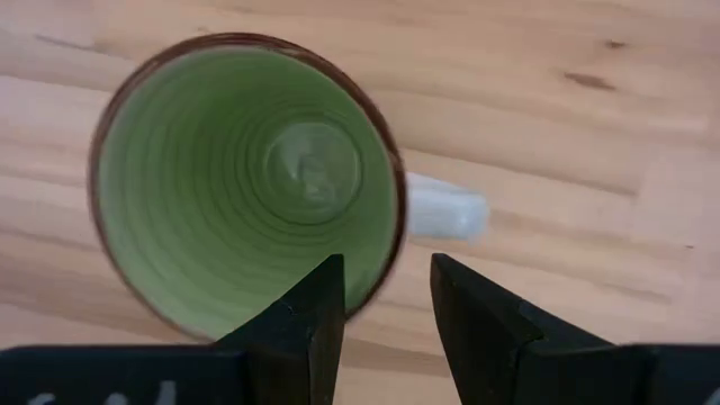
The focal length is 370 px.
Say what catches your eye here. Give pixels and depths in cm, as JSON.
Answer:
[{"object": "handle", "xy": [449, 210], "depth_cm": 21.2}]

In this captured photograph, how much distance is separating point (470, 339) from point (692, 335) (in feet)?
0.757

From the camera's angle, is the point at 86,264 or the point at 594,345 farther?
the point at 86,264

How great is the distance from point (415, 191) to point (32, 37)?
24.2 cm

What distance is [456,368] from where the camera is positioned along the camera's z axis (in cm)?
8.6

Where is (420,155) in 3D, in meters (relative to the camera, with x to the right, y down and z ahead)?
(0.035, -0.029, 0.208)

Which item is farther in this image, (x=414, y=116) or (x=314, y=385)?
(x=414, y=116)

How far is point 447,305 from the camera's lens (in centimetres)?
9.0

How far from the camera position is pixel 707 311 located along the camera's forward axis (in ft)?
0.699

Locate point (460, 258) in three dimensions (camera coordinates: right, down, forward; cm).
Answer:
(6.1, 3.1, 21.7)

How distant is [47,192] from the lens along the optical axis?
0.746 ft

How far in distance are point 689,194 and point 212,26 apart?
0.284m

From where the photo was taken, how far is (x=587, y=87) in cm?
19.6

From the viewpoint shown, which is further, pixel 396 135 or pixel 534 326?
pixel 396 135

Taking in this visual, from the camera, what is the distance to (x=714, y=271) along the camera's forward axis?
21.0cm

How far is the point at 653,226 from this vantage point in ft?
0.680

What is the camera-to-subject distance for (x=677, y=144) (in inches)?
7.81

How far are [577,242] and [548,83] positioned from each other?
0.092m
